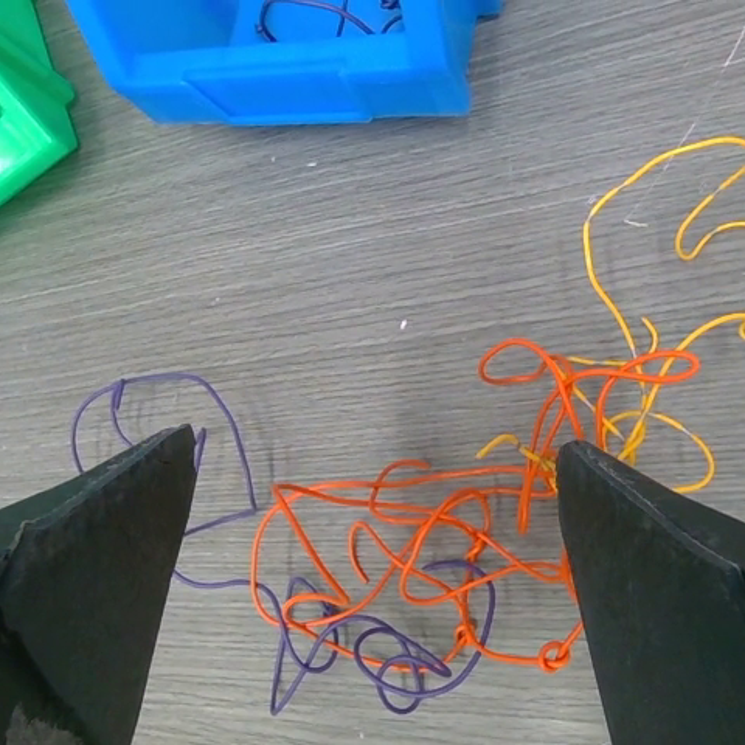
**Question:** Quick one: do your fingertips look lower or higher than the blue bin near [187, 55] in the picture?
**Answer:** lower

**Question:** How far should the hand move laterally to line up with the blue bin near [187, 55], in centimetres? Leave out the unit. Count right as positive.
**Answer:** -7.8

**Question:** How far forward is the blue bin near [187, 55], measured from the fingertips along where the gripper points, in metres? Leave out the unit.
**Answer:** 0.189

